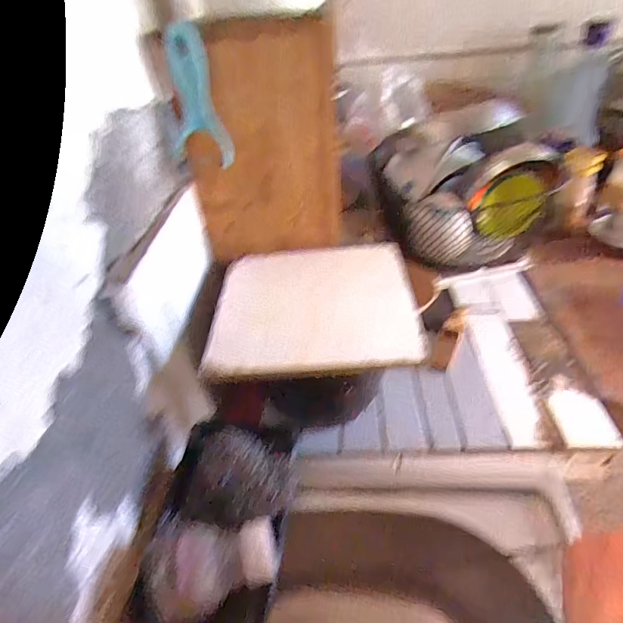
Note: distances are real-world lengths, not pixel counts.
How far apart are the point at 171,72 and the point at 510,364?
1.693 feet

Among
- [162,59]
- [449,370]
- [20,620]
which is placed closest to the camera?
[20,620]

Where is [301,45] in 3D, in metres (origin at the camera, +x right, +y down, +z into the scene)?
(-0.009, -0.235, 0.373)

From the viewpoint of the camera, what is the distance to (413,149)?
2.133ft

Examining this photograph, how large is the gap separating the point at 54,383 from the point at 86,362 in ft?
0.107

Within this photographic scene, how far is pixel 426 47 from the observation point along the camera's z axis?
1.019 m

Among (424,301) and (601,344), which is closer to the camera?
(601,344)

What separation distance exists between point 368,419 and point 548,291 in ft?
1.222

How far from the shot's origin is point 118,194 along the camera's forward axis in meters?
0.364

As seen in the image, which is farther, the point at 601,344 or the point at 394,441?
the point at 601,344

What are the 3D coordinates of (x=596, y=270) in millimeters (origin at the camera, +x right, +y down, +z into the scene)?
(458, -66, 677)

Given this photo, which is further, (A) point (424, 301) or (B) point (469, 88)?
(B) point (469, 88)

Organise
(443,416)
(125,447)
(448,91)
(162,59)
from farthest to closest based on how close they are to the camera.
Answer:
(448,91) → (443,416) → (162,59) → (125,447)

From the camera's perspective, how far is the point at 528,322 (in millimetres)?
607

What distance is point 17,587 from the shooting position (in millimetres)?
238

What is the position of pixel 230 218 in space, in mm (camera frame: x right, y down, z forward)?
(-98, -112, 508)

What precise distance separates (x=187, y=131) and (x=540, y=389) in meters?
0.502

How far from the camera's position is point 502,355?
569 mm

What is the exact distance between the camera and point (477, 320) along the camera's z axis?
2.021ft

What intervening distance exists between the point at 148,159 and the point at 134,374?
0.696 ft

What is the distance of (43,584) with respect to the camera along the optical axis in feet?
0.850

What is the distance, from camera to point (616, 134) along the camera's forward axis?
0.769 metres

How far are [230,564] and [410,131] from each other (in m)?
0.581
